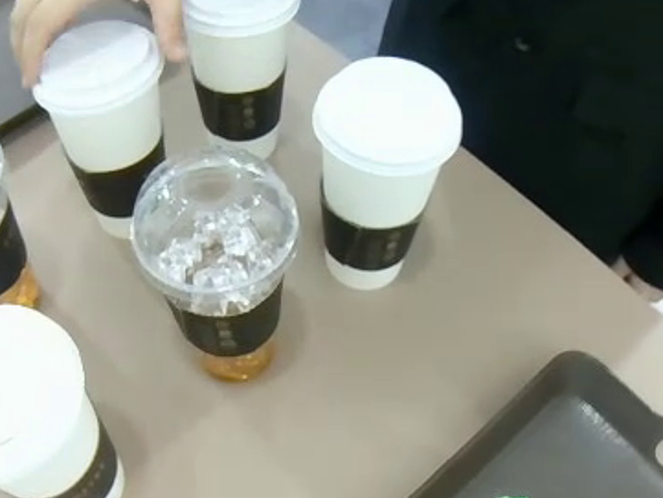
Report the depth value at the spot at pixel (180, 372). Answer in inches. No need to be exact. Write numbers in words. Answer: Eighteen inches
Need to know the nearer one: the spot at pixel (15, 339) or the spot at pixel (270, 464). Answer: The spot at pixel (15, 339)
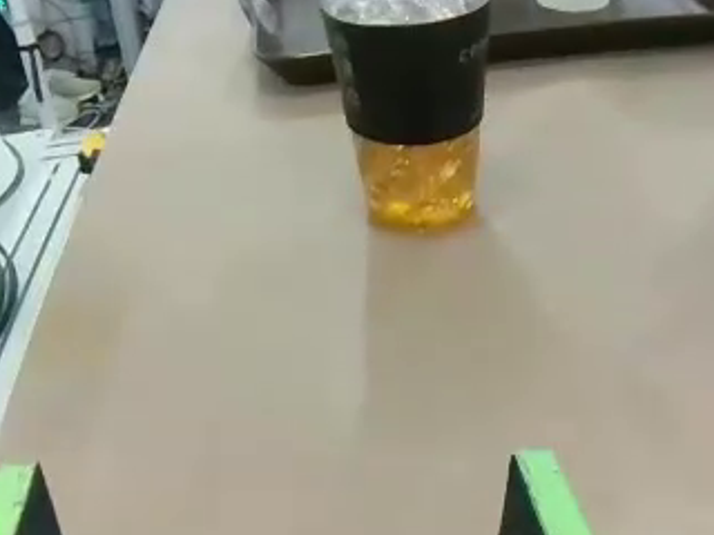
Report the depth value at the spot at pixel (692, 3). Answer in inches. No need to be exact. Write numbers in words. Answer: Twenty-four inches
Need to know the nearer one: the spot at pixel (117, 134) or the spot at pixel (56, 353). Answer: The spot at pixel (56, 353)
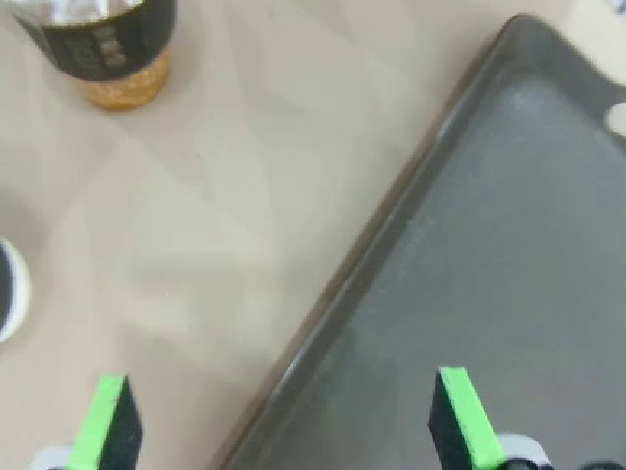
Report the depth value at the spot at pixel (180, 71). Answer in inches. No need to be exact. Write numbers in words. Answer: Eleven inches
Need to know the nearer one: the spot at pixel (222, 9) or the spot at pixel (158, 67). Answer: The spot at pixel (158, 67)
